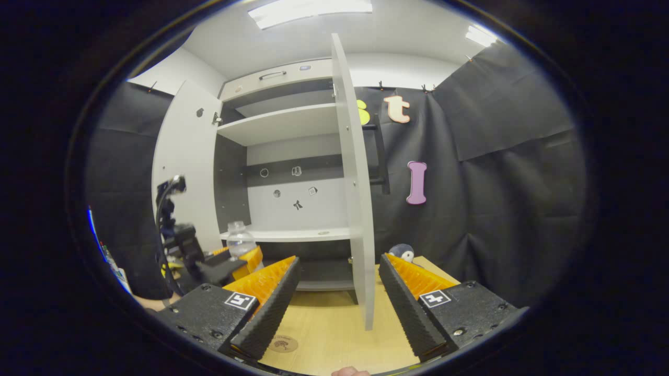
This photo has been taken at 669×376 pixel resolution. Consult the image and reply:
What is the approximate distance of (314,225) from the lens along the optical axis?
75.8 cm

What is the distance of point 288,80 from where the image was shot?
464 mm

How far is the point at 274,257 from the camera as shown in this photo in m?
0.788

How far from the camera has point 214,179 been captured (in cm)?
49.5

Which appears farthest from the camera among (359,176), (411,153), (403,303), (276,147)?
(411,153)

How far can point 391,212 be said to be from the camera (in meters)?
0.973

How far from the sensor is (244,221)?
0.701 meters

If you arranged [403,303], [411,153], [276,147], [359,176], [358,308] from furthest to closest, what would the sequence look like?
[411,153] > [276,147] > [358,308] > [359,176] > [403,303]

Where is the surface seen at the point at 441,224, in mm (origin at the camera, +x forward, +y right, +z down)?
(930, 700, 242)

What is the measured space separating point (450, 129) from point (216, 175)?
1.389 metres

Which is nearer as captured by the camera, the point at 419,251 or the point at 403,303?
the point at 403,303

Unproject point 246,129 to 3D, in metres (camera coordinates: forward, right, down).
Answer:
(0.531, -0.334, -0.270)

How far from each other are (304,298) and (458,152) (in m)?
1.284

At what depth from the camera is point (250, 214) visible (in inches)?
29.85

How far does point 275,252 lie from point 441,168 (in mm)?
1143

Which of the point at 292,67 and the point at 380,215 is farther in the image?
the point at 380,215

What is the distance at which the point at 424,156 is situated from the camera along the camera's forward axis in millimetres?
935

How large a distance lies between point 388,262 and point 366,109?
1141mm

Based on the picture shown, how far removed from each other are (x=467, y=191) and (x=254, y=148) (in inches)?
52.02

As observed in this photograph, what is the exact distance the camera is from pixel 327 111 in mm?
496

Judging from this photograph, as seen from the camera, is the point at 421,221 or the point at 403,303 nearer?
the point at 403,303

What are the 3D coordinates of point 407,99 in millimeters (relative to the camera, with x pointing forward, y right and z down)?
(969, 527, -767)

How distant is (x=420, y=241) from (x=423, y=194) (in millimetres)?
351
